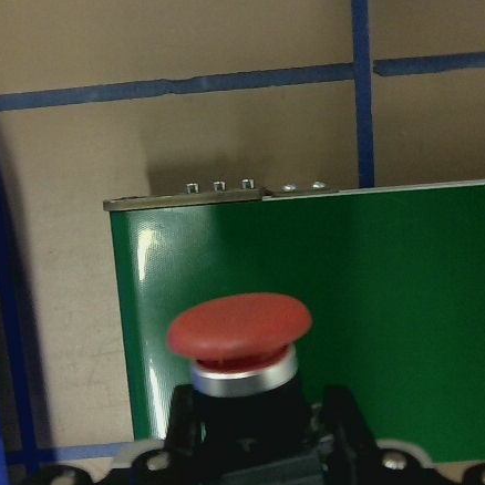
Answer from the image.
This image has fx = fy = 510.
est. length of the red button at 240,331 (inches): 1.7
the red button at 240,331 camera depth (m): 0.145
